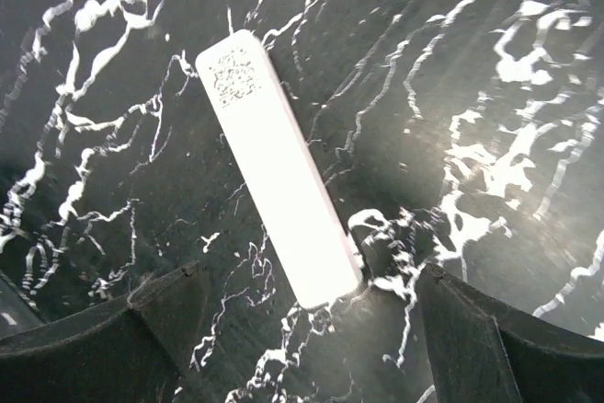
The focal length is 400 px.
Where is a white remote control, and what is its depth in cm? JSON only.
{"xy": [239, 78], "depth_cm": 20.8}
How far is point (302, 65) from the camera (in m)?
0.22
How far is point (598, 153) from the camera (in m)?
0.20
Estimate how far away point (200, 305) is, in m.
0.14
